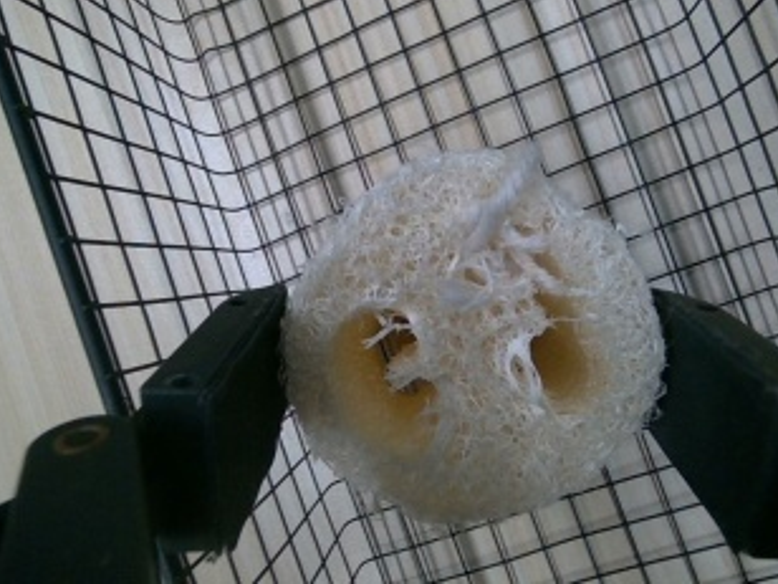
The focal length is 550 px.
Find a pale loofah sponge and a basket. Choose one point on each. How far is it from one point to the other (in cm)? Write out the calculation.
Pale loofah sponge: pixel (473, 337), depth: about 7.7 cm
Basket: pixel (723, 102), depth: about 15.2 cm
Gap across the image: about 9.8 cm
Depth gap = 15.2 - 7.7 = 7.5 cm
Distance = sqrt(gap across the image^2 + depth gap^2) = sqrt(9.8^2 + 7.5^2) = 12.3 cm
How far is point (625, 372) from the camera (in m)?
0.081
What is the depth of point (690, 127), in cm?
15.6
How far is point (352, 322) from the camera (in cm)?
8.1
